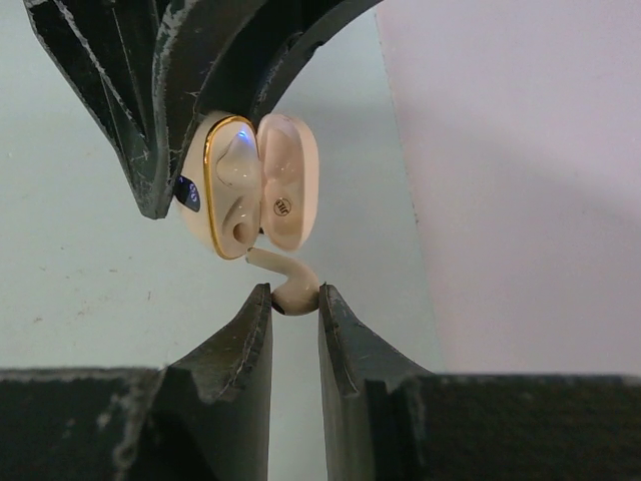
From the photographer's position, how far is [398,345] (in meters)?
0.635

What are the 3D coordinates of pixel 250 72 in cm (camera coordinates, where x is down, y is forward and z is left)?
(-5.4, 13.9, 2.3)

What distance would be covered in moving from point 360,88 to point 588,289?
0.409m

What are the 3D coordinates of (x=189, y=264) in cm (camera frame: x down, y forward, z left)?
(2.2, 38.8, 12.0)

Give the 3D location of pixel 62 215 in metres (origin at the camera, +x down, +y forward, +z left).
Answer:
(-0.018, 0.310, 0.193)

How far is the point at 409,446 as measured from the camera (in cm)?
3.9

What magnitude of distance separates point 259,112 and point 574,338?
2.031 feet

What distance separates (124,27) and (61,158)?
238 millimetres

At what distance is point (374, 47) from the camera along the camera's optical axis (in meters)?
0.647

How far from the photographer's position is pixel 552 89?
1.826 feet

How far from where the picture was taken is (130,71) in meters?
0.128

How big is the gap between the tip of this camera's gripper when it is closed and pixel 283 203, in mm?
32

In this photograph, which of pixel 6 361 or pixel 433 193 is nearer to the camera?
pixel 6 361

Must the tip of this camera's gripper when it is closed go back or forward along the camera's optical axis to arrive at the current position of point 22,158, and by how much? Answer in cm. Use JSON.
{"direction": "forward", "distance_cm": 14.4}

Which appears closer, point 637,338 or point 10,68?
point 10,68

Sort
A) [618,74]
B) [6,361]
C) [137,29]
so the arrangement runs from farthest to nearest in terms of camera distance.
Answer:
[618,74], [6,361], [137,29]

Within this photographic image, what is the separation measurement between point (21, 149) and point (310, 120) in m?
0.319

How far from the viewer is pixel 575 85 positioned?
54.1cm

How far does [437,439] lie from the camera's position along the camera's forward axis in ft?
0.108

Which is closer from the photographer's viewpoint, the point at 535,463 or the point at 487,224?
the point at 535,463

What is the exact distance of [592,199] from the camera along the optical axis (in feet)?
1.833

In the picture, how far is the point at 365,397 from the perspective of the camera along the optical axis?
0.045 m

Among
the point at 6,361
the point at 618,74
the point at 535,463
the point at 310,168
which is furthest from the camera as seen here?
the point at 618,74

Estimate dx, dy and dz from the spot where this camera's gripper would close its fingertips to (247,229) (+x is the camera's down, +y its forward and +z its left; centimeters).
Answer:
(-2.2, 1.2, 1.9)

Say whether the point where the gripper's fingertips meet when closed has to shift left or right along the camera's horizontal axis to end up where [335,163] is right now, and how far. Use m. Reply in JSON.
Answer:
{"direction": "right", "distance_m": 0.026}

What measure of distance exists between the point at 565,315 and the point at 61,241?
619 mm

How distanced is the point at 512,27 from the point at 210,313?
51.8 centimetres
